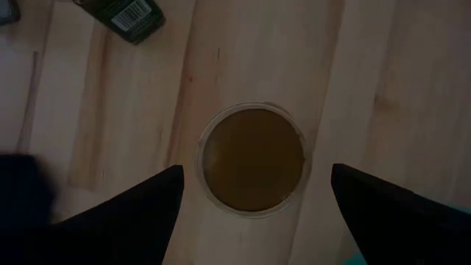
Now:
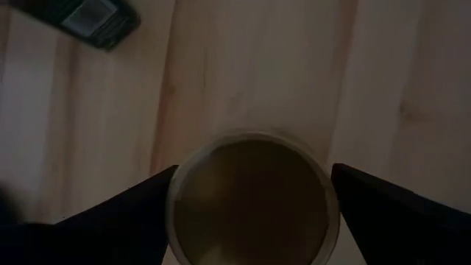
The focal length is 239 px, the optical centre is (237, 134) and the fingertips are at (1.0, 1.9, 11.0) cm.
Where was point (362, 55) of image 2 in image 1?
[346, 54]
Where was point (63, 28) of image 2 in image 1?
[110, 24]
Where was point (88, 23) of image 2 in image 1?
[128, 21]
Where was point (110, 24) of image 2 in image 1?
[143, 22]
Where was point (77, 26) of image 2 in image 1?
[120, 22]
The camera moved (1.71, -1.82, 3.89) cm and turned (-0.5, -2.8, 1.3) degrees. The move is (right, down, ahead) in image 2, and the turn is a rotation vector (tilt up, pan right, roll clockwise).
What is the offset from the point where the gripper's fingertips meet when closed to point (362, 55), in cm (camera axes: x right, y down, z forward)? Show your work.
In image 1: (346, 54)
Lens distortion: small
Corrected for the turn = (346, 54) rotated by (0.5, 2.8, -1.3) degrees = (359, 47)
Disparity in y = 47 - 55 = -8 px, too small to triangulate
Estimated depth ≈ 18.2 cm
Right of the camera = (x - centre x) × depth / focal length = (362 - 237) × 18.2 / 239 = 9.5 cm
Down from the camera = (y - centre y) × depth / focal length = (55 - 134) × 18.2 / 239 = -6.0 cm
Offset = (right, down, depth) - fingertips = (9.5, -6.0, 18.2) - (1.0, 1.9, 11.0) = (8.5, -7.9, 7.2) cm
Would closing now pinch that exact spot? no
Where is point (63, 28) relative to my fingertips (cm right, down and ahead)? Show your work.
In image 1: (110, 24)
Lens distortion: small
Corrected for the turn = (110, 24) rotated by (0.5, 2.8, -1.3) degrees = (122, 27)
Disparity in x = 122 - 63 = 59 px
Pixels from centre = 122 - 237 = -115 px
Depth = (focal length × move right - pixels from centre × move ahead) / disparity = (239 × 1.71 - (-115) × 3.89) / 59 = (408.69 - (-447.35)) / 59 = 856.04 / 59 = 14.5 cm
Right of the camera ≈ -10.7 cm
Down from the camera ≈ -6.6 cm
Offset = (right, down, depth) - fingertips = (-10.7, -6.6, 14.5) - (1.0, 1.9, 11.0) = (-11.7, -8.5, 3.5) cm
Would closing now pinch that exact spot? no
